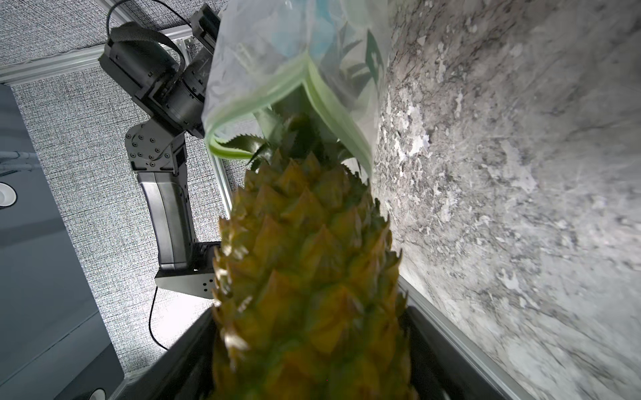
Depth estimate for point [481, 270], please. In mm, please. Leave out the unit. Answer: 209
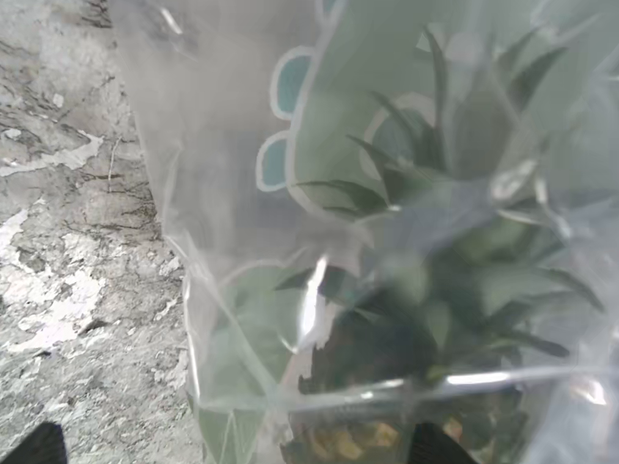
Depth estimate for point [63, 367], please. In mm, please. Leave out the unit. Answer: 228
